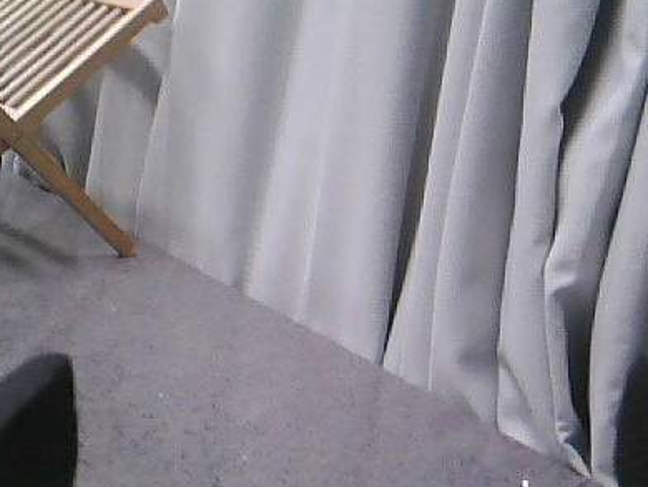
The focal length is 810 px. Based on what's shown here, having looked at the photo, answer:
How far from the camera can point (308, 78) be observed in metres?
0.790

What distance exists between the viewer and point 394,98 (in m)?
0.688

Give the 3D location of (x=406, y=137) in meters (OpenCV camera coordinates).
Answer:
(0.071, -0.092, 0.697)

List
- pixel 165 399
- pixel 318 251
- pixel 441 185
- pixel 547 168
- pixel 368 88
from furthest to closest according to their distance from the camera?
1. pixel 318 251
2. pixel 368 88
3. pixel 441 185
4. pixel 165 399
5. pixel 547 168

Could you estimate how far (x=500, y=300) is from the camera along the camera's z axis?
0.647 m

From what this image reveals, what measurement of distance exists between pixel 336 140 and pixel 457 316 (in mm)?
195

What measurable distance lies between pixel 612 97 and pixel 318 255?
0.322 metres

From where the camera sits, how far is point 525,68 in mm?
595

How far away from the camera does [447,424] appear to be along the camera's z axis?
64.0cm

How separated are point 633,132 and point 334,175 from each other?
283 mm

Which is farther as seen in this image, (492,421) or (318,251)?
(318,251)

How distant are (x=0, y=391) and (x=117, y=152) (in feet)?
2.899

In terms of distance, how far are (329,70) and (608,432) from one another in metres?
0.395

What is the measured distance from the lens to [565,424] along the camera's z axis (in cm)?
59.7

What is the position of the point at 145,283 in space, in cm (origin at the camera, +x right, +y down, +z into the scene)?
(-17.8, 3.9, 82.8)

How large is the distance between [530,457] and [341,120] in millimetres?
321

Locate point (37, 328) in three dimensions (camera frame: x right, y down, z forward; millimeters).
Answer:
(-236, 69, 694)

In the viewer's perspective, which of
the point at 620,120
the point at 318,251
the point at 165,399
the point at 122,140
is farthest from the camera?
the point at 122,140

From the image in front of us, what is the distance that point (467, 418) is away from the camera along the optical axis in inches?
25.77

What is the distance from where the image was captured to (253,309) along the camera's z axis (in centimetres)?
80.6

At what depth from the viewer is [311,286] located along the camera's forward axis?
77.5 cm

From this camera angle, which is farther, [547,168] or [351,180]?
[351,180]
